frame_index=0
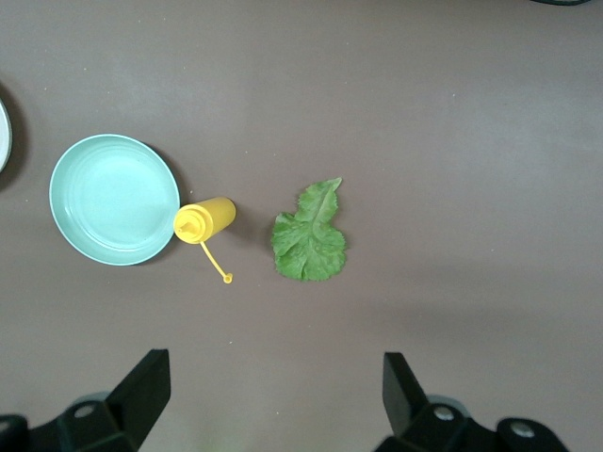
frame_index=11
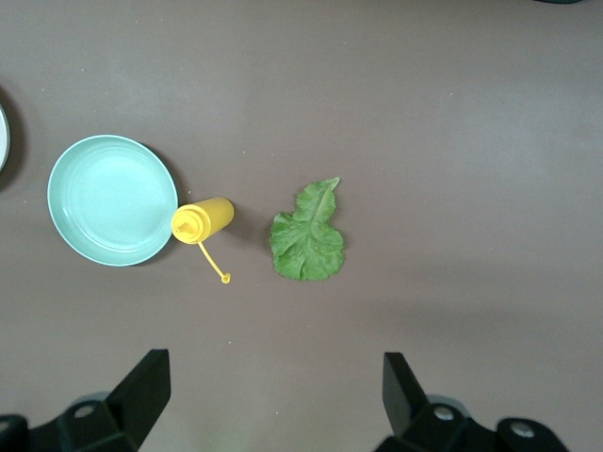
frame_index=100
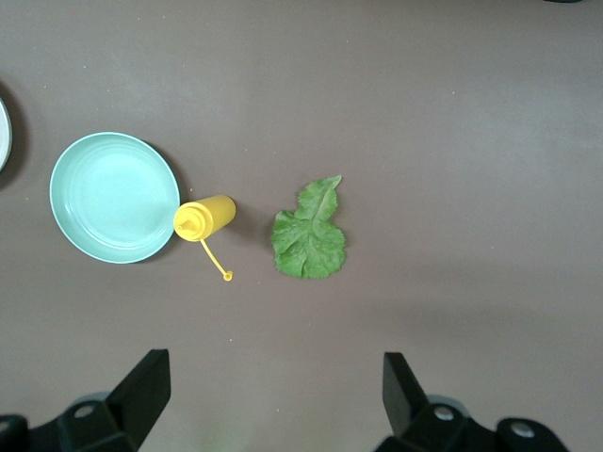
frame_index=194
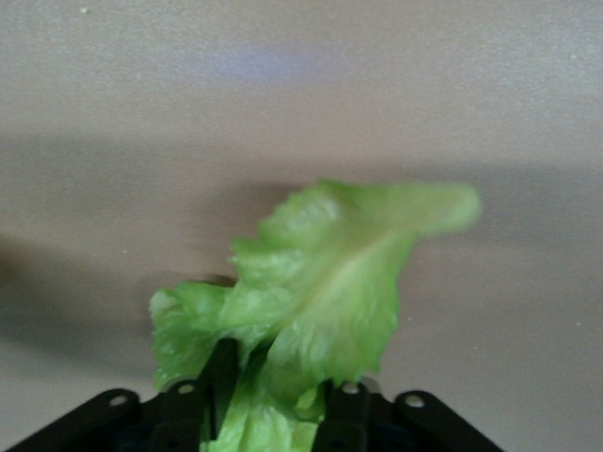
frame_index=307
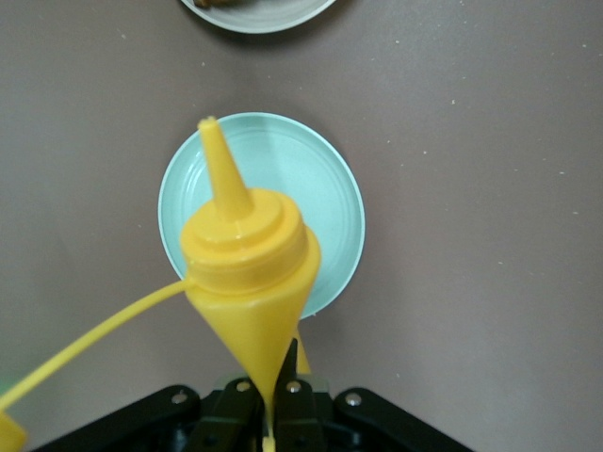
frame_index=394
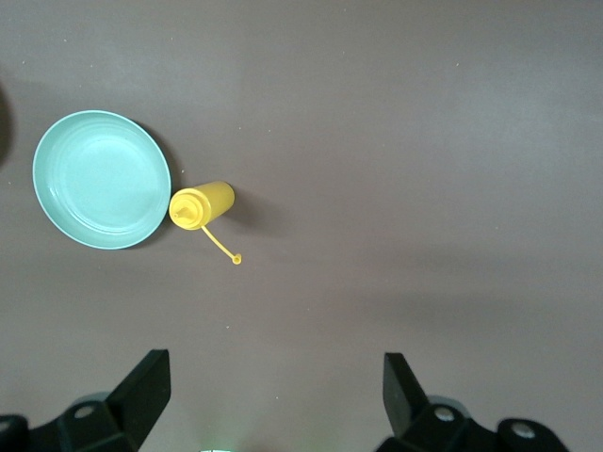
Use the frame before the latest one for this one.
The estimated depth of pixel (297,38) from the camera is 322 millimetres.
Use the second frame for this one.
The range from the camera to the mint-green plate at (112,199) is 564 millimetres.
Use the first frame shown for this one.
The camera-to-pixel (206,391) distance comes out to 626 millimetres.
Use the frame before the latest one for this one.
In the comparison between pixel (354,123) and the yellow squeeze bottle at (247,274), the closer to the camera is the yellow squeeze bottle at (247,274).
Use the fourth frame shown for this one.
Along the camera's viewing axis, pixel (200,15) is 121 millimetres out.
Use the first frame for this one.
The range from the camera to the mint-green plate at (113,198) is 563 millimetres.
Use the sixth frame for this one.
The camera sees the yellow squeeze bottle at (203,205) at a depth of 401 millimetres.
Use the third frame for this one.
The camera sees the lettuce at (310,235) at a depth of 563 millimetres.
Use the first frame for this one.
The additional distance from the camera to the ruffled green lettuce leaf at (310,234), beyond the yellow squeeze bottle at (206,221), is 137 millimetres.
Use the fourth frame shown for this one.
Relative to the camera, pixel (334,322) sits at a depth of 125 millimetres.
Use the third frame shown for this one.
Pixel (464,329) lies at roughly 594 millimetres from the camera.
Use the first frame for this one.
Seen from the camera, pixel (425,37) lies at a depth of 515 millimetres.
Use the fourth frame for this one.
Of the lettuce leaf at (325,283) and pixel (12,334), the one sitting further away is pixel (12,334).
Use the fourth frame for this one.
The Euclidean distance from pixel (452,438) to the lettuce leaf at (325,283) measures 57 millimetres.
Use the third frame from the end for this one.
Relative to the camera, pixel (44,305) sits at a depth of 154 millimetres.
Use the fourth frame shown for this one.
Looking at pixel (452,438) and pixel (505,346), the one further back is pixel (505,346).
